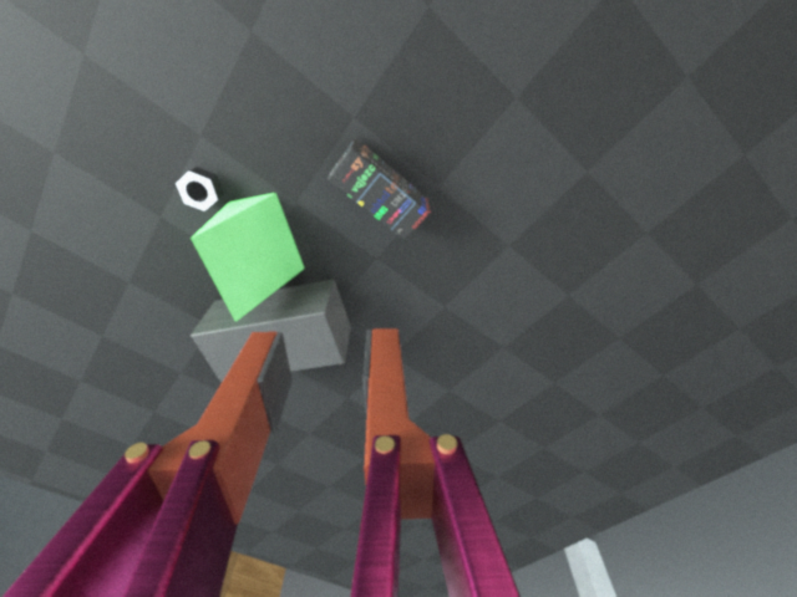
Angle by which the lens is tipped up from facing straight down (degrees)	33
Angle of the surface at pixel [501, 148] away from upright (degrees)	90
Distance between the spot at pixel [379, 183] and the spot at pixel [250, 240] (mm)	78
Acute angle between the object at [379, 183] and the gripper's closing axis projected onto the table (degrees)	41
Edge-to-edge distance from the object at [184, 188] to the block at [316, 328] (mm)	63
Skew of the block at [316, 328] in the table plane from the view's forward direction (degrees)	78
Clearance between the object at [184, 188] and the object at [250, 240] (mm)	5
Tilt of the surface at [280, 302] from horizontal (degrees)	90
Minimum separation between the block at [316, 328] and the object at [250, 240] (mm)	11
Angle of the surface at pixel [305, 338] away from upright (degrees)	90
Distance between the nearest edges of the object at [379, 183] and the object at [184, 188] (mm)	66
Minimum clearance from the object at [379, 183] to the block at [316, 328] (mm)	59
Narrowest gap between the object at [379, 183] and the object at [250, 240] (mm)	38
